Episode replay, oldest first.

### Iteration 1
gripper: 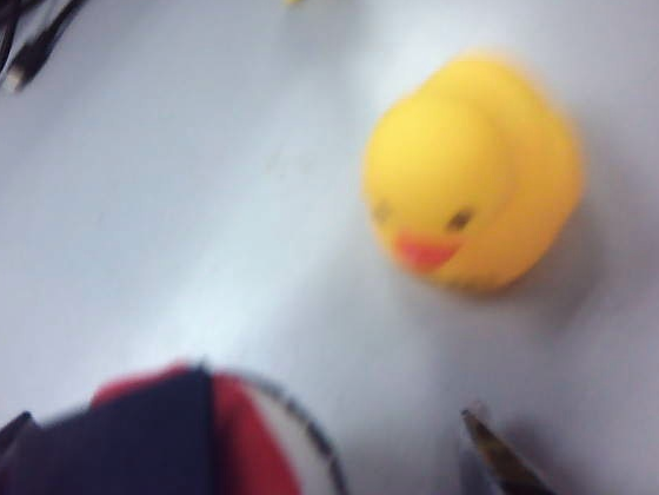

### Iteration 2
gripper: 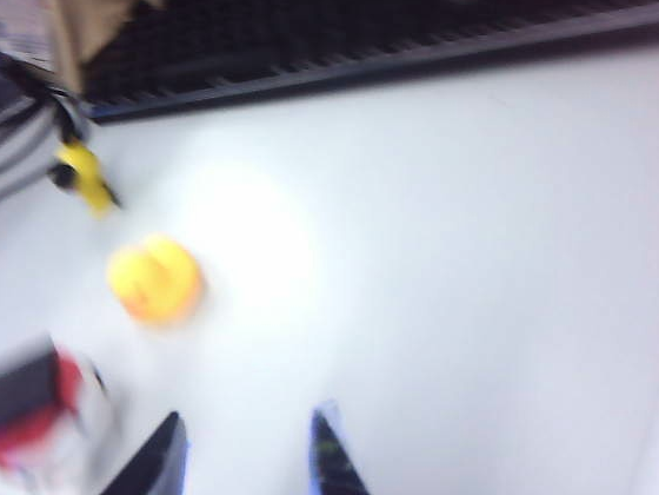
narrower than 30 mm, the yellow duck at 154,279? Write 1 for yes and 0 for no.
0
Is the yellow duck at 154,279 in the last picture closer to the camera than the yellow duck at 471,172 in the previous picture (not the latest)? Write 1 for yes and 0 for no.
0
